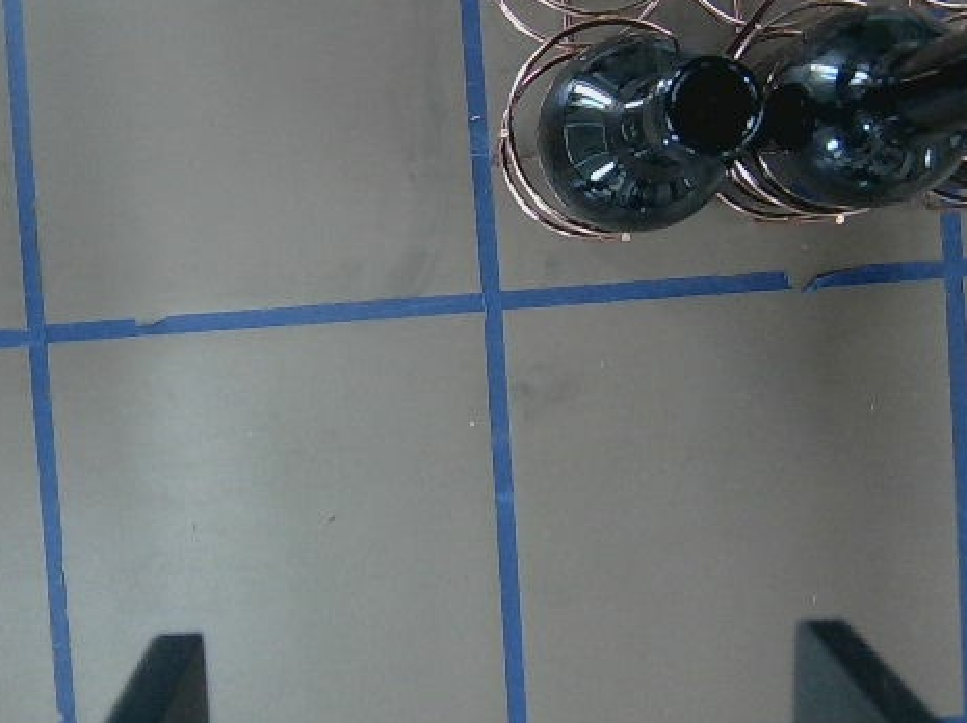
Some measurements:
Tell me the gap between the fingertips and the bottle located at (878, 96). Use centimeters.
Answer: 23.8 centimeters
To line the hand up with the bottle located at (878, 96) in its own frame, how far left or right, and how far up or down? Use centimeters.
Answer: right by 13.6 centimeters; up by 10.8 centimeters
